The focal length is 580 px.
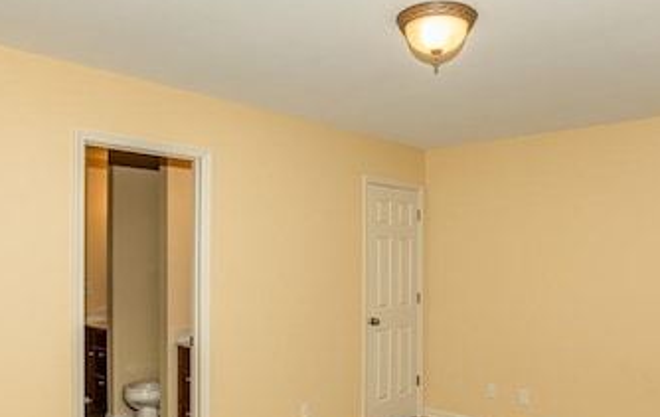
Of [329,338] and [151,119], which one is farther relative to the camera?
[329,338]

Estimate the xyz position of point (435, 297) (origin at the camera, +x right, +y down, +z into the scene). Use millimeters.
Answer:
(964, 818, 5230)

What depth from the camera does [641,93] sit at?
3516mm

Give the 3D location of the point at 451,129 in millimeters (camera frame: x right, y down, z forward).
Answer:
(929, -584, 4534)

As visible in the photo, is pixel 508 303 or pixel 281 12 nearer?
pixel 281 12

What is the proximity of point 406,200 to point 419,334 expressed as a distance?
48.5 inches

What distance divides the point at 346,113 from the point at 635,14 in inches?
78.3

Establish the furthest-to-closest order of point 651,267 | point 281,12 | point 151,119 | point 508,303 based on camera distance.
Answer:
point 508,303, point 651,267, point 151,119, point 281,12

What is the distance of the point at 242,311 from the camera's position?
3.75m

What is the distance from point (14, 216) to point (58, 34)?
0.85m

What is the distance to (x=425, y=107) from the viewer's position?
390cm

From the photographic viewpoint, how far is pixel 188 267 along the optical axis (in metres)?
4.51

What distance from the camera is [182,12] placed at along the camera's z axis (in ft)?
8.11

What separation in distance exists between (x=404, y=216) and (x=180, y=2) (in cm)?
314

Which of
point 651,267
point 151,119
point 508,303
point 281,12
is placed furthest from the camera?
point 508,303

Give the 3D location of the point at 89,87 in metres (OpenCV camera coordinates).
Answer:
(-1.23, -0.61, 3.11)

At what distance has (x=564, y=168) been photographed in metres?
4.52

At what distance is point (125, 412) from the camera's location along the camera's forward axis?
4936 millimetres

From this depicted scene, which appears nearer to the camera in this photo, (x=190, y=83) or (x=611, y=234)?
(x=190, y=83)

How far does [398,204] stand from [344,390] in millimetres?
1658

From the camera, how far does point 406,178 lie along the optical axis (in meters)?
5.14

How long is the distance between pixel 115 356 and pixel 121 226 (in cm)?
111

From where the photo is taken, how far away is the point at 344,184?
4.56 m
